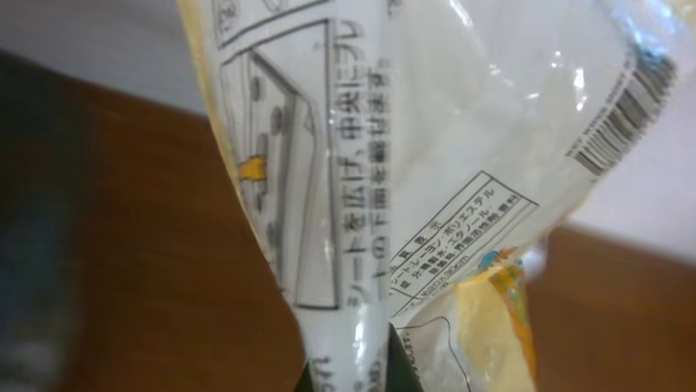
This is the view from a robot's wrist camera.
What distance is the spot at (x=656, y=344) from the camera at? About 67.4 cm.
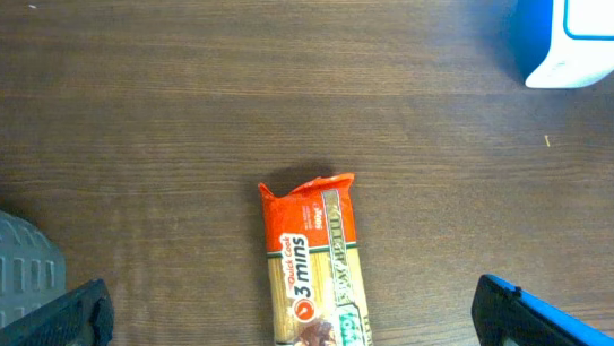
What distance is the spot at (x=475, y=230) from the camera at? About 38.6 cm.
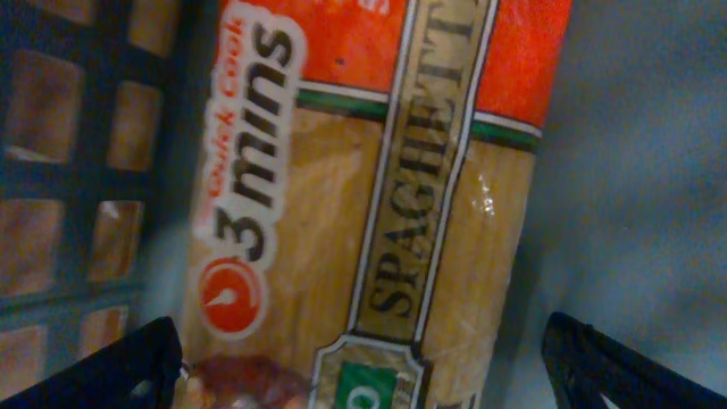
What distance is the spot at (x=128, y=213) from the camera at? About 11.6 cm.
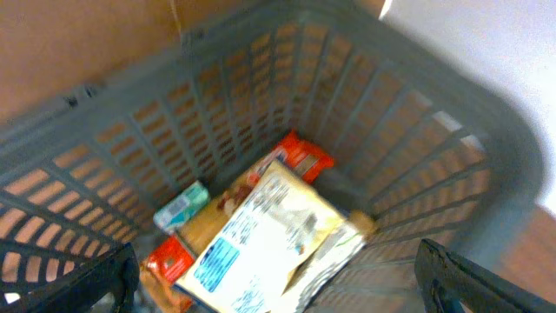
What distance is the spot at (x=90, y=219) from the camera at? About 30.8 cm.
